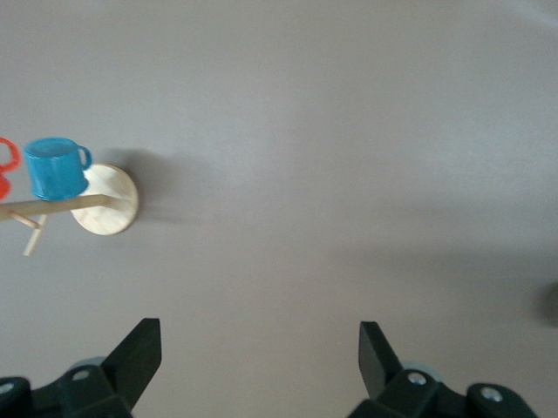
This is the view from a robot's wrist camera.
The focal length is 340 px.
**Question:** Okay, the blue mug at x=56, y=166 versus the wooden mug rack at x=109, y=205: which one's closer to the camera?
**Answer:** Looks like the blue mug.

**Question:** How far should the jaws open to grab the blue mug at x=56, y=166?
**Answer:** Approximately 3.3 inches.

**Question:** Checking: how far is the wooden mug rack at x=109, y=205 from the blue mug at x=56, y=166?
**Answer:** Roughly 5.9 inches in a straight line.

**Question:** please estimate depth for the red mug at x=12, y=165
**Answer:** Maybe 15.4 inches.

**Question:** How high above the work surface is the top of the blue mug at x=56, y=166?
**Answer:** It reaches 6.5 inches.

